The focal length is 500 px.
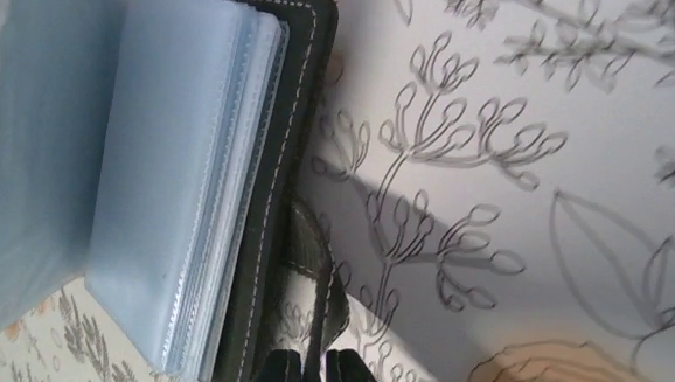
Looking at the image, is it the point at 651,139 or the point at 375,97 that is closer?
the point at 651,139

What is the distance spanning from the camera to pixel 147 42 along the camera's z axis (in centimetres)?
12.2

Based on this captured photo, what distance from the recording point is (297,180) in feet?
0.405

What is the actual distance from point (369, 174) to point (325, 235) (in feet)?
0.061

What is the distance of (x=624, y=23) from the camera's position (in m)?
0.082

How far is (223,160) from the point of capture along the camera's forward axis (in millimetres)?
112

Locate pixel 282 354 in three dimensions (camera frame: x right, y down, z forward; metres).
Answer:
(-0.010, 0.029, 0.088)

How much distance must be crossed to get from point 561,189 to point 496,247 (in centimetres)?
1.5

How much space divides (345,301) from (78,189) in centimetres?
8.0

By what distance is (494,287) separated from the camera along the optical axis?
0.094 metres

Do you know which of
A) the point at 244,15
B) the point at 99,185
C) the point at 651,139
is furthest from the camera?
the point at 99,185

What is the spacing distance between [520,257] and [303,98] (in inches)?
2.11

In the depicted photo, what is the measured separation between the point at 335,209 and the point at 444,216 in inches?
1.06

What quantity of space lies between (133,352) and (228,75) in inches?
4.49

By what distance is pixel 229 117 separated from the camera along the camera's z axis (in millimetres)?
110

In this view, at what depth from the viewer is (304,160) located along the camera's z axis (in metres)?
0.122

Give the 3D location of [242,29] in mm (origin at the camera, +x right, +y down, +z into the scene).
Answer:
(-20, -34, 105)

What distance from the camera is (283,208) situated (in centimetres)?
11.4

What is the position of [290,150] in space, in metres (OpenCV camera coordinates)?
(-0.011, -0.009, 0.110)

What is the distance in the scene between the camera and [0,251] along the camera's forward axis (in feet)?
0.384

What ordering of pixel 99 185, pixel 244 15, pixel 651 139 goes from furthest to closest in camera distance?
1. pixel 99 185
2. pixel 244 15
3. pixel 651 139

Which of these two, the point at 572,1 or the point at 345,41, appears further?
the point at 345,41

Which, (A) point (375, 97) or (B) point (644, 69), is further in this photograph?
(A) point (375, 97)
